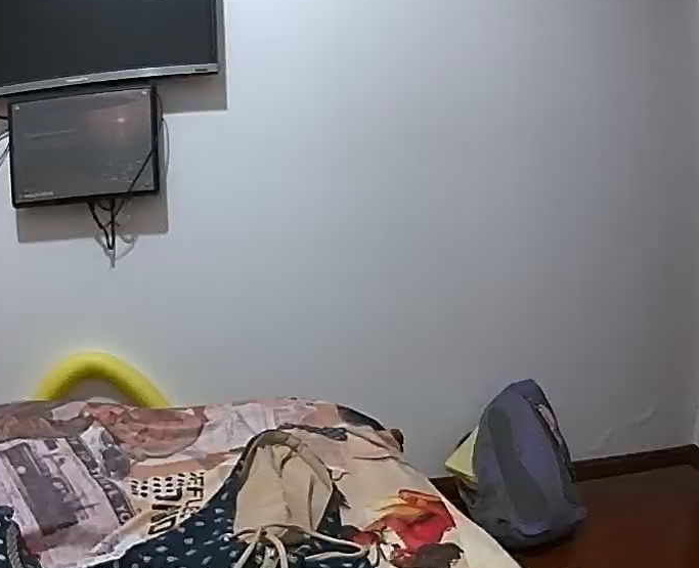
Estimate the real-world distance between the spot at pixel <635, 39> and the spot at pixel <58, 77>. Answer in m. Tell me briefly.
Somewhere around 1.80 m.
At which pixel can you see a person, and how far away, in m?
I can't see the person here.
What depth would a depth sensor at the camera report for the spot at pixel <672, 286>, in m? Tell me briefly.
Looks like 2.04 m.
